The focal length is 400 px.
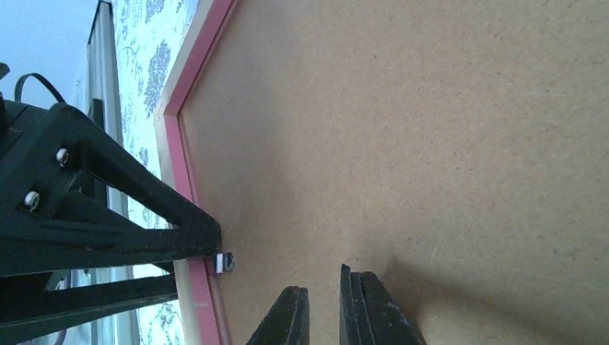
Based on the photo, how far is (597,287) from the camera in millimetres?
65

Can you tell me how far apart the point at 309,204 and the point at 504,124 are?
6.9 centimetres

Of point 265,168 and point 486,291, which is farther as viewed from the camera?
point 265,168

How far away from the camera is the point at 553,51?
0.249 feet

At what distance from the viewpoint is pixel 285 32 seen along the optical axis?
0.515ft

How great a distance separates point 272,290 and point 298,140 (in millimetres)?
54

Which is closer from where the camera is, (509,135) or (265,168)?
(509,135)

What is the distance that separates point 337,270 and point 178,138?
0.151 metres

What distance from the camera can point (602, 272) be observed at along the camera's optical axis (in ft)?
0.214

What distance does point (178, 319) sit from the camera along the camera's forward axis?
0.220 m

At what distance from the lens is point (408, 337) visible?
0.062m

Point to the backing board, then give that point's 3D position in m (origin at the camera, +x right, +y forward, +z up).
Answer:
(478, 126), at (0.039, 0.087, 0.010)

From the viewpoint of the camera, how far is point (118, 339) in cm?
30.0

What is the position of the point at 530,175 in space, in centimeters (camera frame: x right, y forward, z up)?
(4.5, 7.6, -0.1)

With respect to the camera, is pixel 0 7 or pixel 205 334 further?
pixel 0 7

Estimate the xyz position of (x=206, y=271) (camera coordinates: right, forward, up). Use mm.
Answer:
(-44, 180, -44)

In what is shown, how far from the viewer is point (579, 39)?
72 millimetres
